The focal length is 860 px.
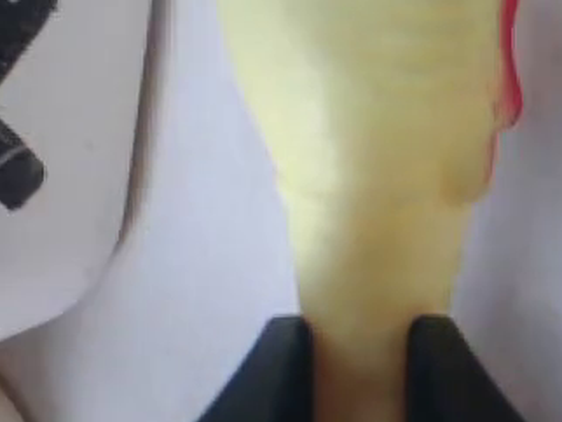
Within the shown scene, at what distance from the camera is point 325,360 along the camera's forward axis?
0.111 m

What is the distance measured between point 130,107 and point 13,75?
3.3 centimetres

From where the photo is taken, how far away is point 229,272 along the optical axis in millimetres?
203

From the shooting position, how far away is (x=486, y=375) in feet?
0.321

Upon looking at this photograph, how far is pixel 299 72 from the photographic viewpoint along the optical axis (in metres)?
0.099

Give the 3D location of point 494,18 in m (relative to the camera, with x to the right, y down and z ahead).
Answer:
(0.027, -0.024, 0.105)

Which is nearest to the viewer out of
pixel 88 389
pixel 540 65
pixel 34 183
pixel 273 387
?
pixel 273 387

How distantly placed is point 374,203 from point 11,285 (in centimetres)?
12.1

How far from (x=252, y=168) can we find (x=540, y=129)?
0.071 meters

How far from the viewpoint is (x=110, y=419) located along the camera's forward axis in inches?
9.61

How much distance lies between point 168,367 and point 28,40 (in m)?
0.090

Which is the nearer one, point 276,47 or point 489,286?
point 276,47

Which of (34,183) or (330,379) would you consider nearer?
(330,379)

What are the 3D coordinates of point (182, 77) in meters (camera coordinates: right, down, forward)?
(-0.023, -0.031, 0.203)

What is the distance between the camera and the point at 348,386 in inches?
4.39

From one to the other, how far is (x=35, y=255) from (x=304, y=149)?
115 millimetres

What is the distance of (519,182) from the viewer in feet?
0.488

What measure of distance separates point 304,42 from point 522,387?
87mm

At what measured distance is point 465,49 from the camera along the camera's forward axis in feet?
0.333

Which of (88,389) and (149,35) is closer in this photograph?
(149,35)

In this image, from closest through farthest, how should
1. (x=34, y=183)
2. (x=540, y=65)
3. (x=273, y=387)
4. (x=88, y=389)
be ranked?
(x=273, y=387) → (x=540, y=65) → (x=34, y=183) → (x=88, y=389)

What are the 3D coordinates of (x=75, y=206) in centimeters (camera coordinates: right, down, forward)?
(-4.7, -0.1, 20.4)

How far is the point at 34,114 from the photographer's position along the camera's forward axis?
0.606 ft
